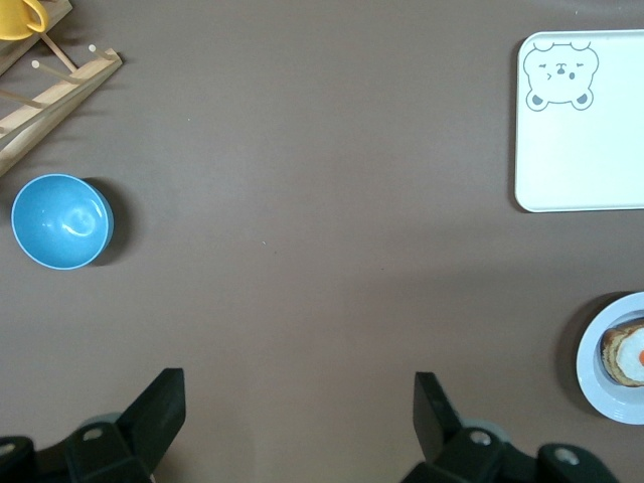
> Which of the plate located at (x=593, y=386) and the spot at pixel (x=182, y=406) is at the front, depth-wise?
the spot at pixel (x=182, y=406)
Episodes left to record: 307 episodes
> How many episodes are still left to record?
There are 307 episodes left to record.
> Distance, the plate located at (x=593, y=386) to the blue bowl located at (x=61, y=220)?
0.871 meters
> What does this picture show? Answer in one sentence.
It shows a grey-brown tabletop seen from above with several kitchen items around its edges and two black gripper parts at the bottom.
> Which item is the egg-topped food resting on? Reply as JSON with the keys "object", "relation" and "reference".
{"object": "egg-topped food", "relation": "on", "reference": "round plate"}
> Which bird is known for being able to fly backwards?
The hummingbird
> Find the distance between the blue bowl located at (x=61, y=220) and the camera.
0.586 meters
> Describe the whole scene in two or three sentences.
A plain grey-brown surface is seen from above, with a wooden peg rack, a yellow mug and a blue bowl on the left. On the right are a white tray with a bear drawing and a pale plate holding what looks like bread topped with an egg. Two black gripper parts reach in from the bottom edge.
